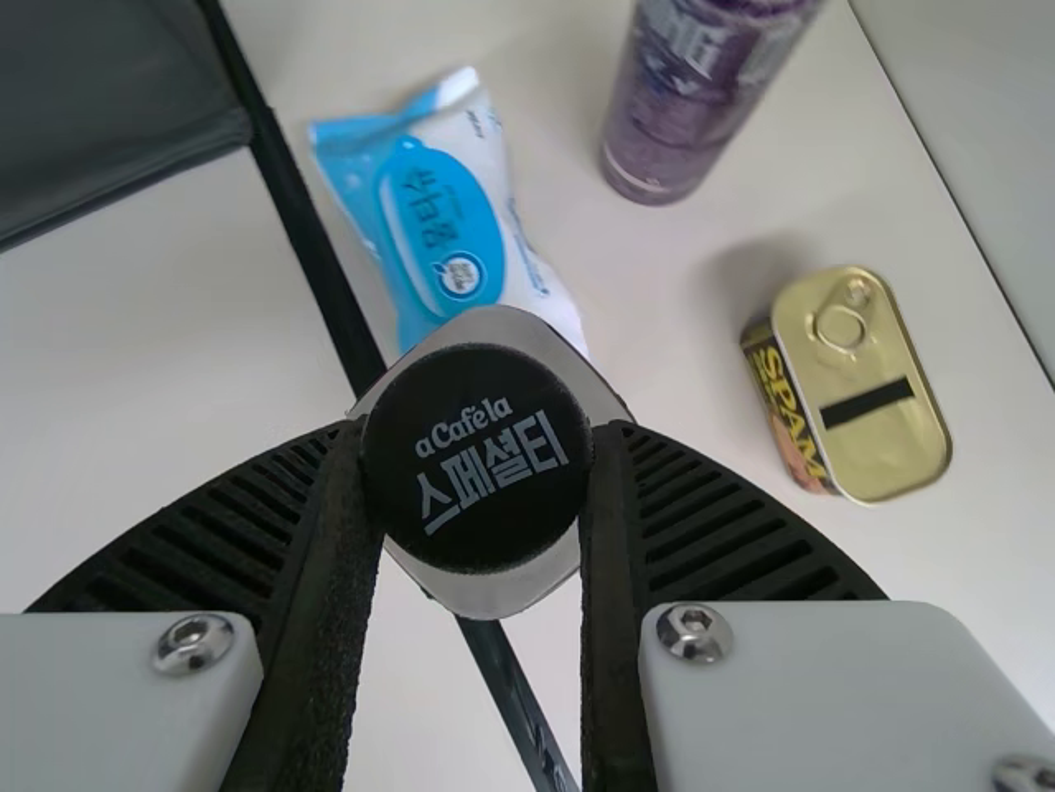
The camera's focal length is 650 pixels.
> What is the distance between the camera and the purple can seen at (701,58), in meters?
Approximately 0.21 meters.
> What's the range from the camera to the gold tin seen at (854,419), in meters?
Approximately 0.28 meters.
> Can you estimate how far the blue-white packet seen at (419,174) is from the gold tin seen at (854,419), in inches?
Approximately 8 inches.
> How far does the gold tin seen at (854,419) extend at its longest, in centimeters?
Approximately 10 centimeters.
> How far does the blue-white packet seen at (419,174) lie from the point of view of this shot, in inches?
Approximately 11 inches.
